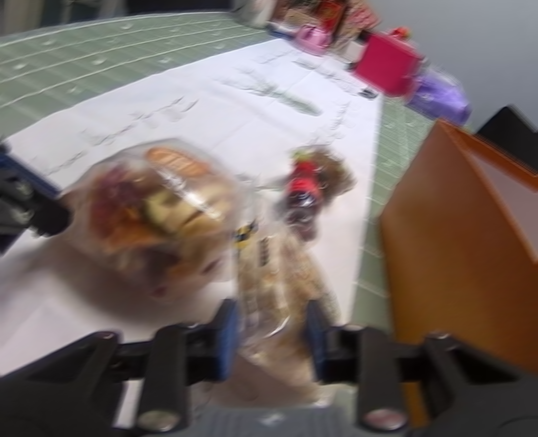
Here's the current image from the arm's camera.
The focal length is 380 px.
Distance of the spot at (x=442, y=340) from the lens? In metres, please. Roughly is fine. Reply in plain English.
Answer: I'd estimate 0.09m.
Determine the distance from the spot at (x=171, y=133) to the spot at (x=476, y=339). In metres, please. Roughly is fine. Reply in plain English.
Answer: Somewhere around 0.30m.
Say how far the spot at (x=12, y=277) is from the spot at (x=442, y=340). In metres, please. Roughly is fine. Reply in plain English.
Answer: Looks like 0.20m.
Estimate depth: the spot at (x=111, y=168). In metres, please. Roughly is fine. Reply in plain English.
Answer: Roughly 0.17m.
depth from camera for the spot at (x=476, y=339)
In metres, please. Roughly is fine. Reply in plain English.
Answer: The camera is 0.16m from the spot at (x=476, y=339).
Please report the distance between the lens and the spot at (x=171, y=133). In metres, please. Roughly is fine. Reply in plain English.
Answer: Depth: 0.35m.
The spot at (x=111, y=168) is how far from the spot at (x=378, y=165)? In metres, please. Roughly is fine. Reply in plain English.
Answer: approx 0.37m
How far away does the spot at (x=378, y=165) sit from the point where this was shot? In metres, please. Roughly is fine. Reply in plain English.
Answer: 0.47m, roughly.
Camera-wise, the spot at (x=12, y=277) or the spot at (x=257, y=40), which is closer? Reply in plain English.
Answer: Should be the spot at (x=12, y=277).
